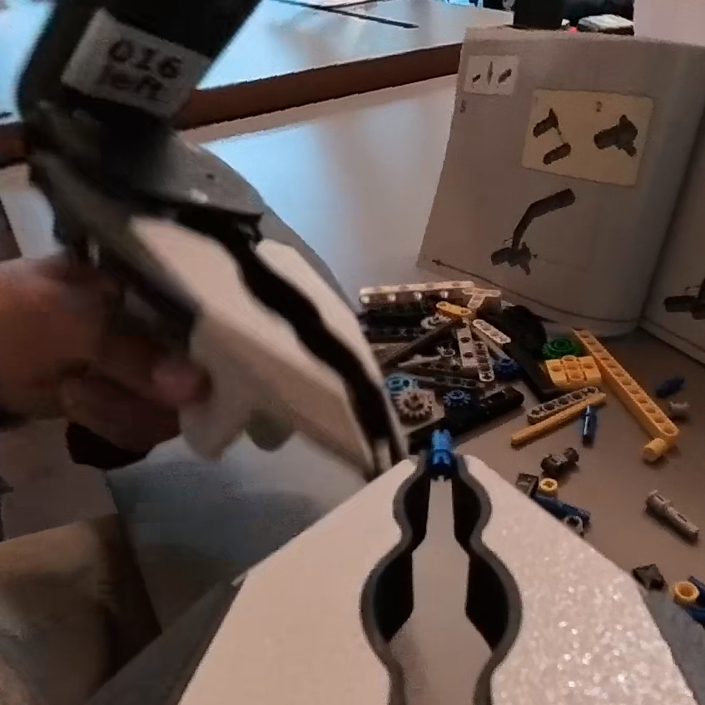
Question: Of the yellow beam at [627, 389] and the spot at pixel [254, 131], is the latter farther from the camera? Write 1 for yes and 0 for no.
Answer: 1

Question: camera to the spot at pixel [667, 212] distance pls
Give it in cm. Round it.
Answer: Approx. 34 centimeters.

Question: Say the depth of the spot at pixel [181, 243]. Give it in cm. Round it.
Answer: Approx. 23 centimeters.

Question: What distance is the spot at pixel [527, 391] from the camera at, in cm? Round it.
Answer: Approx. 33 centimeters.

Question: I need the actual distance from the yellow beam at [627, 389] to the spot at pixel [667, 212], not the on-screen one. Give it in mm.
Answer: Approx. 93 millimeters.

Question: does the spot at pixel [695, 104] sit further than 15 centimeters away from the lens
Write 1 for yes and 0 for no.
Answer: 1

